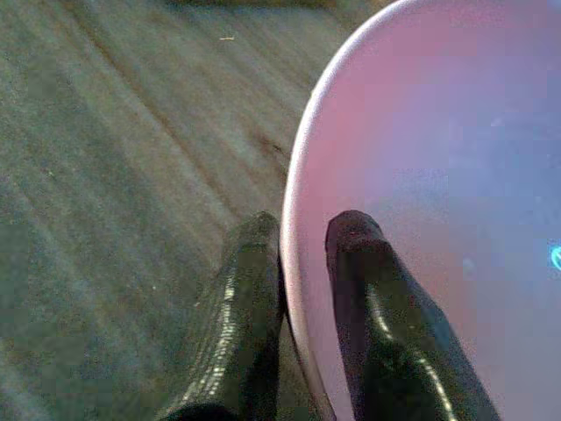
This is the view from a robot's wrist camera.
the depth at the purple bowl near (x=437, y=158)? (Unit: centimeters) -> Maybe 13.0 centimeters.
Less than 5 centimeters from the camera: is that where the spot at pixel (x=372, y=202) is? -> nope
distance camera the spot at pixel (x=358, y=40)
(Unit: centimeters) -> Roughly 9.6 centimeters from the viewpoint.
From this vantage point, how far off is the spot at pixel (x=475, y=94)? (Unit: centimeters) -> Close to 12.9 centimeters.
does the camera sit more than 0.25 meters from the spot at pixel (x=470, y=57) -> nope
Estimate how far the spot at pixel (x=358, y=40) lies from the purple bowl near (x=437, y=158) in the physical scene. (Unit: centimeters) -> ~5.7 centimeters
